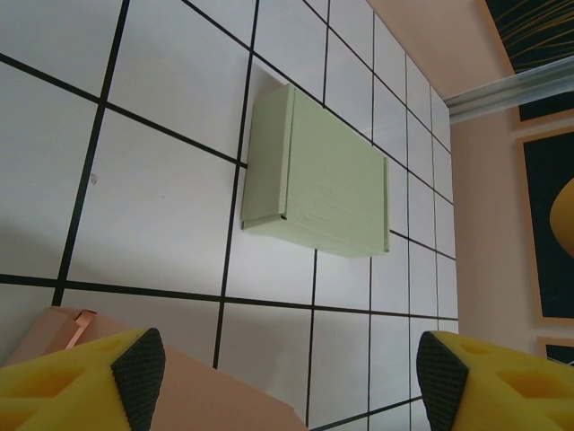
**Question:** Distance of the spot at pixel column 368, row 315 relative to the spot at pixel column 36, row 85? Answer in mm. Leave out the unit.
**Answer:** 339

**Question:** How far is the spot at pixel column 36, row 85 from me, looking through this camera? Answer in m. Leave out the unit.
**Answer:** 0.174

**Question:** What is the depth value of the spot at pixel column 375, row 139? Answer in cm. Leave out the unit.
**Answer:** 43.8

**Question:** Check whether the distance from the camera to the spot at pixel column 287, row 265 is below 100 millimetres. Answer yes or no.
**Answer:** no

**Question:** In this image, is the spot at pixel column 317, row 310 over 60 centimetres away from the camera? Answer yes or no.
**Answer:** no

